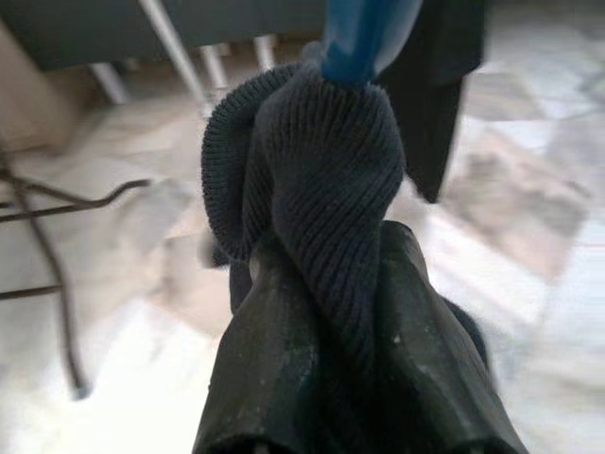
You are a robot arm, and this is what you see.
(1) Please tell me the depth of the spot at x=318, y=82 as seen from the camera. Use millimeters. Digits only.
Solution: 65
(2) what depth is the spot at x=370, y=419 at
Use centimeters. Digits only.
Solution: 6.1
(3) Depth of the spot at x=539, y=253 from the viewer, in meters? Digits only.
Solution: 0.828
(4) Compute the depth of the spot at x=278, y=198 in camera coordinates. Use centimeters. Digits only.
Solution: 7.1
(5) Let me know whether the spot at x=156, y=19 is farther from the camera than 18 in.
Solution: Yep
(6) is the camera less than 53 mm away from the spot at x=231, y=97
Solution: Nope
